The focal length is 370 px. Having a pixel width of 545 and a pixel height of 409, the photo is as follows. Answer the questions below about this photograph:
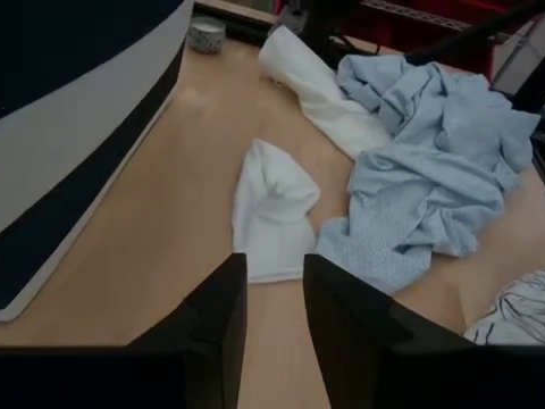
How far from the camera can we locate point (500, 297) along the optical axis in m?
0.349

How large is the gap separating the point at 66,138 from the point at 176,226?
0.138m

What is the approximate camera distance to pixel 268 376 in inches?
9.97

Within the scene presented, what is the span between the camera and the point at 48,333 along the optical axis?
234mm

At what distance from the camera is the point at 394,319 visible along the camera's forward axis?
0.069 meters

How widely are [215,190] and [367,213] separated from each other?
0.508 ft

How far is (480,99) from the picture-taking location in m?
0.490

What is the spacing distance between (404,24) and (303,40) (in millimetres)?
1431

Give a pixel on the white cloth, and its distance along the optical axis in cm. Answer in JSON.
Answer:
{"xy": [274, 210], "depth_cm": 36.3}

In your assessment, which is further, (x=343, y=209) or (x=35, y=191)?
(x=343, y=209)

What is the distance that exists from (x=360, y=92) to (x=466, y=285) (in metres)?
0.280

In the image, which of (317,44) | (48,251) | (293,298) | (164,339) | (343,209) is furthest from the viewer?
(317,44)

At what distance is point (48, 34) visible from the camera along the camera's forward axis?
15.2 cm

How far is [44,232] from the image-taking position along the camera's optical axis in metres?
0.224

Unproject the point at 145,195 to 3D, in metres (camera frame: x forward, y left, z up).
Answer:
(0.340, 0.120, 0.008)

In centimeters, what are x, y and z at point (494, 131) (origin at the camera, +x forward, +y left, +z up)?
(46.5, -26.7, 8.9)

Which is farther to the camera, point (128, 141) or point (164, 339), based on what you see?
point (128, 141)

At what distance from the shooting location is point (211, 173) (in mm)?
383
